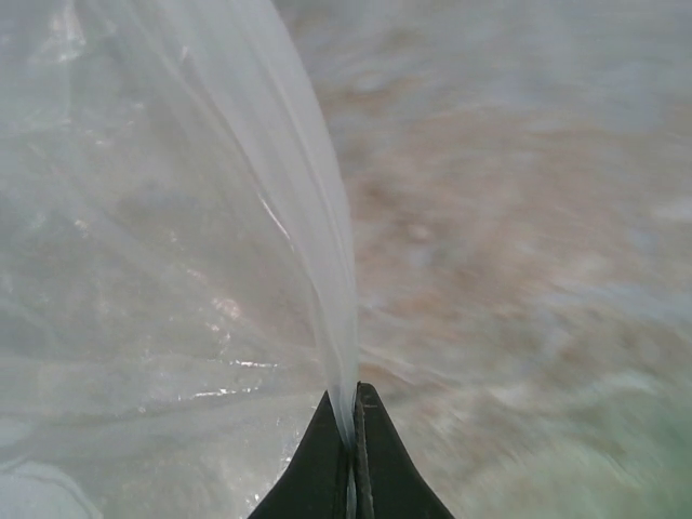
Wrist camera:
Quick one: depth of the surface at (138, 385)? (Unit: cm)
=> 17.0 cm
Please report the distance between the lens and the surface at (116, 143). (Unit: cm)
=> 16.1 cm
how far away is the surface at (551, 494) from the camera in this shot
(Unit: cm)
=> 20.3 cm
